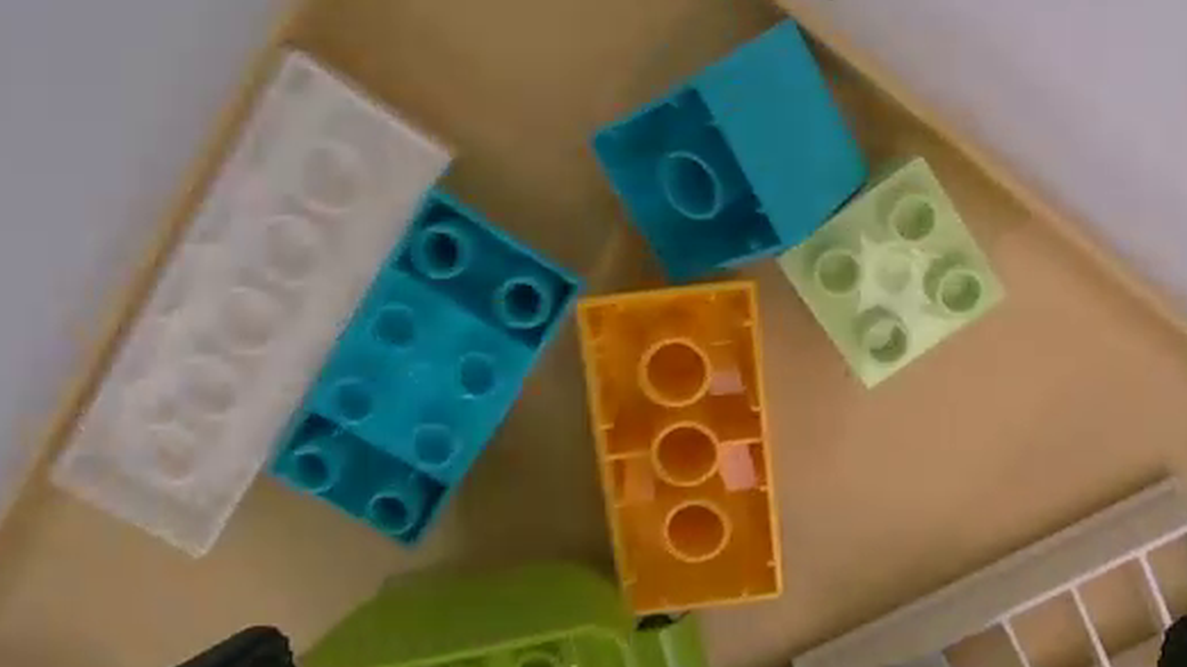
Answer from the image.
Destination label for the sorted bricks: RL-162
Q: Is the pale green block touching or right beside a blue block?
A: Yes, it is
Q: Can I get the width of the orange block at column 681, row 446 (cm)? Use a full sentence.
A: To fit around the orange block at column 681, row 446, the fingers should spread 3.2 centimetres.
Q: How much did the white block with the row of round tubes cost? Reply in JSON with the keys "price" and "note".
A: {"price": null, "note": "The photo doesn't show what it cost."}
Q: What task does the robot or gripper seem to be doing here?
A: Probably picking up or sorting toy bricks
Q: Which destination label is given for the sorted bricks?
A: The sorted bricks should go to RL-162.
